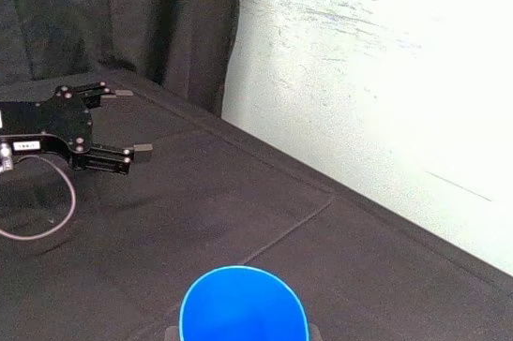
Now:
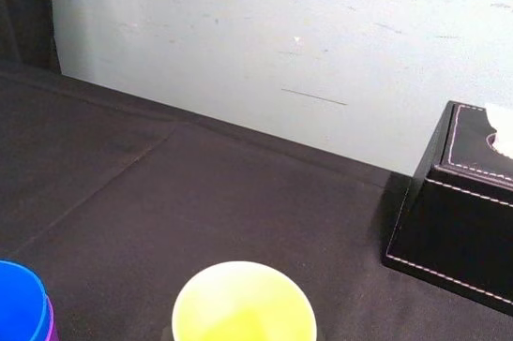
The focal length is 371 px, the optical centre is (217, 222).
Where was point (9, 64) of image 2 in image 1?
[190, 106]
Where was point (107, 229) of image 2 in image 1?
hidden
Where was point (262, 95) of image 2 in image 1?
[402, 171]
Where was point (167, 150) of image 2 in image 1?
[325, 221]
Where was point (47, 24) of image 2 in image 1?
[221, 73]
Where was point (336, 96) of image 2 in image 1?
[483, 191]
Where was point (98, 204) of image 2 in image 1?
[268, 261]
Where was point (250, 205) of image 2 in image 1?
[400, 296]
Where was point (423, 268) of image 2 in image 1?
out of view
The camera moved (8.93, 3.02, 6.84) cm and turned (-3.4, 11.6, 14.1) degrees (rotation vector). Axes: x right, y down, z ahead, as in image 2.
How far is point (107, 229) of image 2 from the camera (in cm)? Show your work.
Match in image 1: hidden, so can't triangulate
Depth by eye ≈ 31.5 cm
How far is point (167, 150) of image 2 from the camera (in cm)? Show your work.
Match in image 1: (325, 221)
Lens distortion: small
Corrected for the turn = (325, 221) rotated by (3.4, -11.6, -14.1) degrees = (242, 183)
Shift in x = 242 - 167 = 75 px
Pixels from centre = 242 - 217 = 25 px
Depth = (focal length × move right - pixels from centre × move ahead) / shift = (371 × 8.93 - 25 × 6.84) / 75 = (3313.03 - 171) / 75 = 3142.03 / 75 = 41.9 cm
